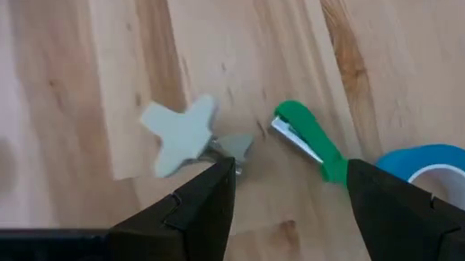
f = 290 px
If you reflected this image in a mirror held along its bottom edge, would the reflection show the blue tape roll @ x=444, y=178 to the left or right of the small green stapler @ x=308, y=139? Answer: right
Suppose a detector swapped the horizontal pixel positions of the small green stapler @ x=308, y=139 and the blue tape roll @ x=444, y=178, with x growing rightward. Would the x-value it gives the blue tape roll @ x=444, y=178 be too small or too large? Answer: too small
